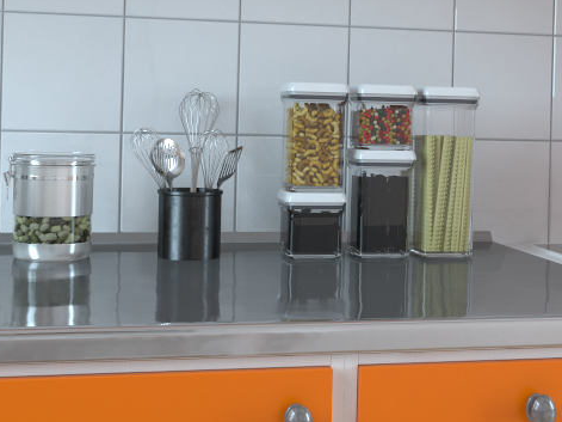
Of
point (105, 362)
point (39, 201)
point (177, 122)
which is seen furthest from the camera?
point (177, 122)

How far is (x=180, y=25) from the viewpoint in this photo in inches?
67.5

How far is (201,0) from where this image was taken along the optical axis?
1.72 meters

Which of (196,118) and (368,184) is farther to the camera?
(196,118)

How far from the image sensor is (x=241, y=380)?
1.10m

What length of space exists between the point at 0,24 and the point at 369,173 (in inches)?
24.6

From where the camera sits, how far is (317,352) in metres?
1.11

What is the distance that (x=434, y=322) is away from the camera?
113 centimetres

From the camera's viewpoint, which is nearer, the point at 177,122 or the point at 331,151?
the point at 331,151

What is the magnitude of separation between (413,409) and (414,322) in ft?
0.30

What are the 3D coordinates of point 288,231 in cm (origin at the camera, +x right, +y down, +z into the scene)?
(1, 3, 157)

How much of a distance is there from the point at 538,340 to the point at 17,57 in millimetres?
947

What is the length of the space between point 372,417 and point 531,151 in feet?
2.82

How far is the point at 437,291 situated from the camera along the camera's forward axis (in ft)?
4.30

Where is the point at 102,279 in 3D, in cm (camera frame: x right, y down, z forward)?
(-22, 8, 136)

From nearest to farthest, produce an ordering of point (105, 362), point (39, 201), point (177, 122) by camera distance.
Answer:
1. point (105, 362)
2. point (39, 201)
3. point (177, 122)

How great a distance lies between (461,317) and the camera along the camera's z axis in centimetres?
114

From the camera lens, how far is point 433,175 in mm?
1598

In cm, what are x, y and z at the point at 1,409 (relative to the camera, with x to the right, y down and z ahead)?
(-27, 19, 106)

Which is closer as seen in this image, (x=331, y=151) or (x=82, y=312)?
(x=82, y=312)

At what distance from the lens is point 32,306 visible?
3.84ft

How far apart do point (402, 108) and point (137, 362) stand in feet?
2.18

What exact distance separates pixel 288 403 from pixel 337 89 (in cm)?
59
